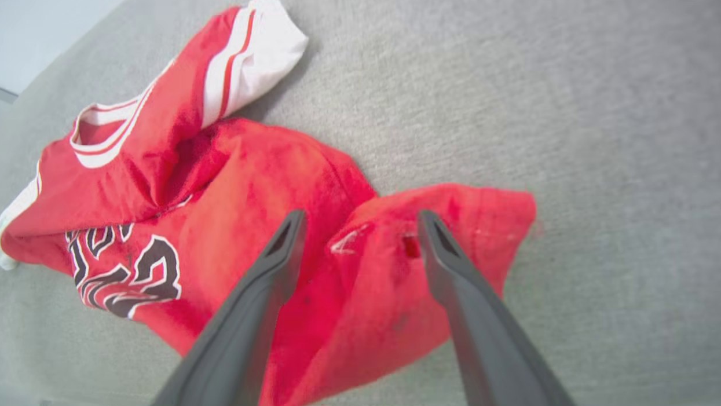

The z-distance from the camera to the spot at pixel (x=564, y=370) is 109 mm.
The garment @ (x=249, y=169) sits 133 mm from the camera.
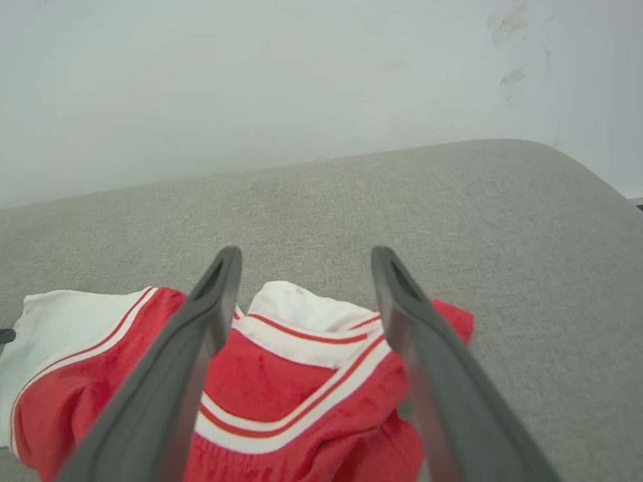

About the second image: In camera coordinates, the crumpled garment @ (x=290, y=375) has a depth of 201 mm.
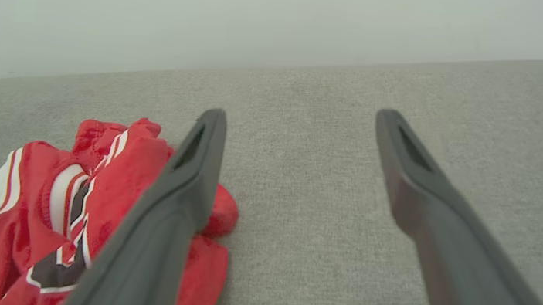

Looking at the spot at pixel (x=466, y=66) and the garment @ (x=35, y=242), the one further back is the spot at pixel (x=466, y=66).
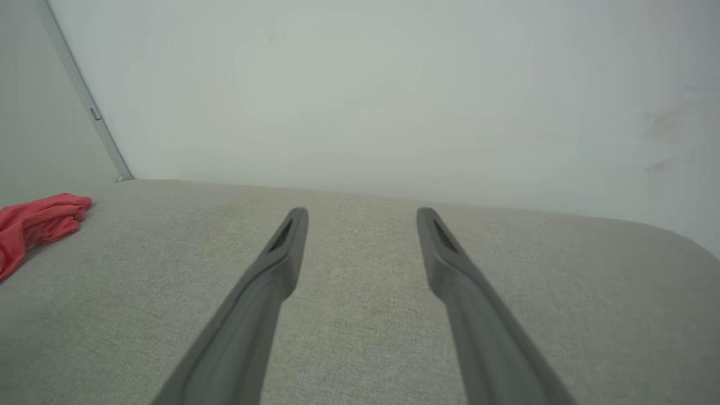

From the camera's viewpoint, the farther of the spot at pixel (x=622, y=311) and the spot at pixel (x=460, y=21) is the spot at pixel (x=460, y=21).
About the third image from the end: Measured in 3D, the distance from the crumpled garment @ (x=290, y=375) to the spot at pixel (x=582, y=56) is 701 mm.
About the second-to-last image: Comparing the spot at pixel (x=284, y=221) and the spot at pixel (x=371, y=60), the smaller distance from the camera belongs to the spot at pixel (x=284, y=221).
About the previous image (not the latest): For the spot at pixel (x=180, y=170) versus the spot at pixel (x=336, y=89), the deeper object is the spot at pixel (x=336, y=89).
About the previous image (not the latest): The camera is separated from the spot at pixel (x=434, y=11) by 579 mm.
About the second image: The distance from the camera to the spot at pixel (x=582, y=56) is 553 mm.
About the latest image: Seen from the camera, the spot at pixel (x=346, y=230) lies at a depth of 375 mm.
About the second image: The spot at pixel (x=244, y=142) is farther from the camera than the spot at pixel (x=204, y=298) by 543 mm.
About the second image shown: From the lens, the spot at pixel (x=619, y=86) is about 587 mm away.
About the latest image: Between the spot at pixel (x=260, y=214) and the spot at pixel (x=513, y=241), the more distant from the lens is the spot at pixel (x=260, y=214).
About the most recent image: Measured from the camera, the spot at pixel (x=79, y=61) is 741 mm away.
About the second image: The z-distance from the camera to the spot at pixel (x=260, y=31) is 509 mm.
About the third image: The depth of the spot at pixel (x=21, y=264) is 275 mm.
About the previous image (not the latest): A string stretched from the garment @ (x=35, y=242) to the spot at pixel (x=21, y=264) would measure 17 mm.
